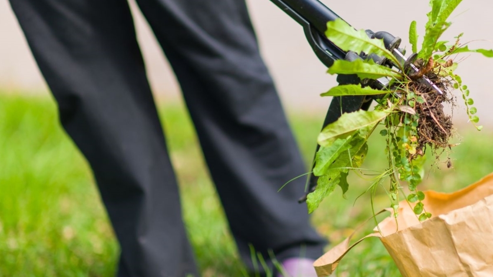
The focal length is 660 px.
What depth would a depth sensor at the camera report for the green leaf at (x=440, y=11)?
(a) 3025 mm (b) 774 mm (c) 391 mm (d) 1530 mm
b
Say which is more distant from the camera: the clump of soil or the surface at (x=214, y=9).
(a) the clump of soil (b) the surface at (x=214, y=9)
b
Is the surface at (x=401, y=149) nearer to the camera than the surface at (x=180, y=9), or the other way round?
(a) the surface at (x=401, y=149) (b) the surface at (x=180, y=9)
a
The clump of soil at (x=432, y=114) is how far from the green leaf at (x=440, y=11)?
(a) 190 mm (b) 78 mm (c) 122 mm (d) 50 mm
c
